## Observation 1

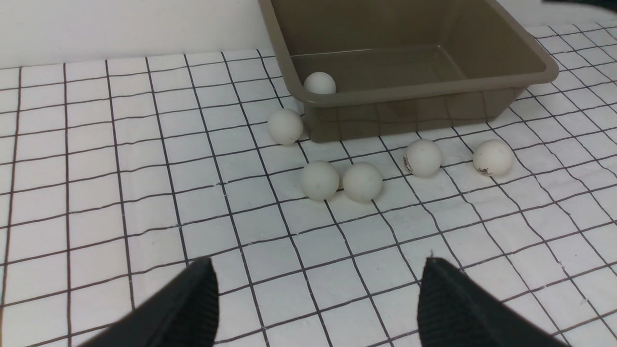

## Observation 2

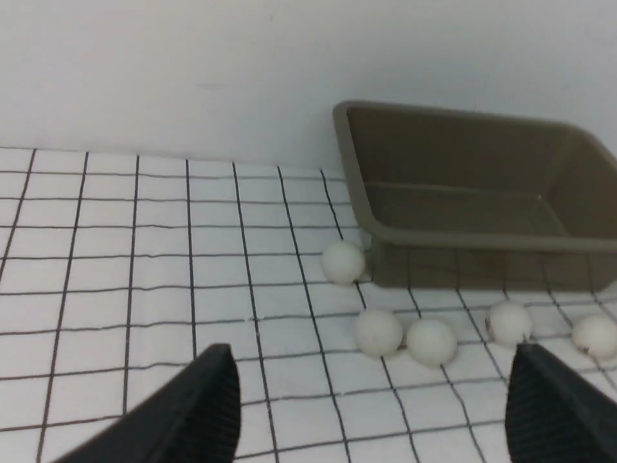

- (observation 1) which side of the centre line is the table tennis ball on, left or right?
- Right
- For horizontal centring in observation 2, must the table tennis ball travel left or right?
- Left
